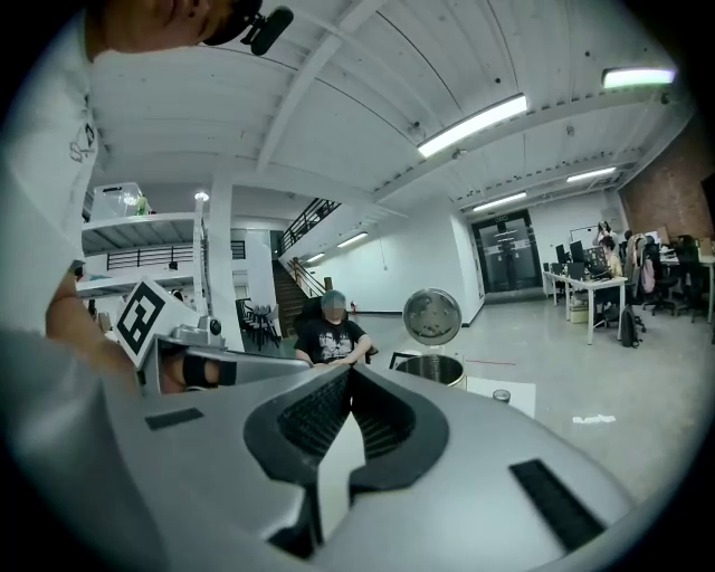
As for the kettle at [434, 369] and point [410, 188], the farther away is point [410, 188].
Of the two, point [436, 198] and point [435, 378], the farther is point [436, 198].
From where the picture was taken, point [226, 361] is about eleven centimetres away.
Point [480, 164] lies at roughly two hundred twelve centimetres from the camera.
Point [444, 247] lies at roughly three hundred twenty-five centimetres from the camera.
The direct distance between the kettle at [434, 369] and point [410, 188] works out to three hundred forty centimetres.
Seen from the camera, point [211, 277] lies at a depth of one hundred twenty-nine centimetres.
